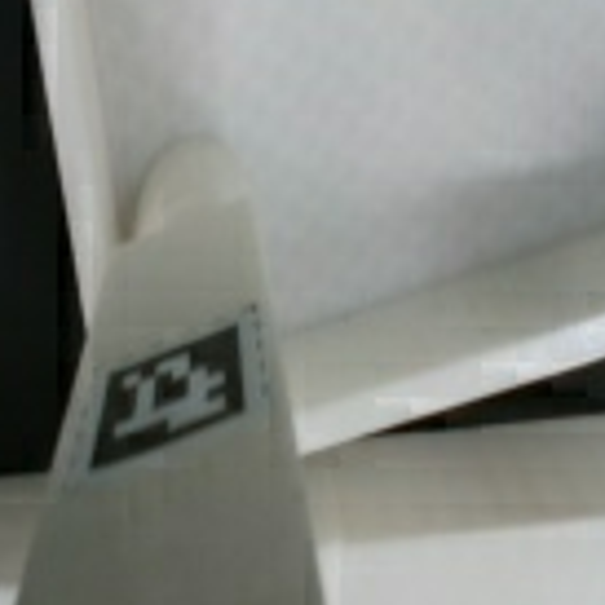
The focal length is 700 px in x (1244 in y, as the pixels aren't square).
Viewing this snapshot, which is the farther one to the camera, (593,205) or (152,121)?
(593,205)

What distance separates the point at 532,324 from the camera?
18.7cm

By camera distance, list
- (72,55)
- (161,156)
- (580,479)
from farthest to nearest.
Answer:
(580,479) > (161,156) > (72,55)

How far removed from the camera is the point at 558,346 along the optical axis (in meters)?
0.19

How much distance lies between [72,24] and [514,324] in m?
0.12

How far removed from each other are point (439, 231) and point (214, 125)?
0.06 meters

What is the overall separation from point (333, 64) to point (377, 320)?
41 millimetres

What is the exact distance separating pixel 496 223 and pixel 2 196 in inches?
5.18

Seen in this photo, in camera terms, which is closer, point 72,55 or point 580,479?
point 72,55

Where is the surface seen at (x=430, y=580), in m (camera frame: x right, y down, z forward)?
(0.034, 0.042, 0.187)

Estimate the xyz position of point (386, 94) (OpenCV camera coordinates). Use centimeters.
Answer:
(2.1, -3.0, 18.3)

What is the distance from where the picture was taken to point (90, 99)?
0.16 meters

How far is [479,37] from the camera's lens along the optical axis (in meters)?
0.18

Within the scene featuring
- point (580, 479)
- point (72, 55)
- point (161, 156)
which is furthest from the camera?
point (580, 479)

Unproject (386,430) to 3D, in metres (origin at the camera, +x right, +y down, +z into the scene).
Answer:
(0.024, 0.021, 0.204)

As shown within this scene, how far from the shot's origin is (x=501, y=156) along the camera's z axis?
7.56 inches

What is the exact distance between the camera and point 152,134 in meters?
0.17

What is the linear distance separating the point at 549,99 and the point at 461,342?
0.140ft

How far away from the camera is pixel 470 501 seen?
191 mm

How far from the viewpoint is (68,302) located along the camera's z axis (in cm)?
18.4

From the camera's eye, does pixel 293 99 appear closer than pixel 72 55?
No

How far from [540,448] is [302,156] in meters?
0.08

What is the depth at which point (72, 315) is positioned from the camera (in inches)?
7.28
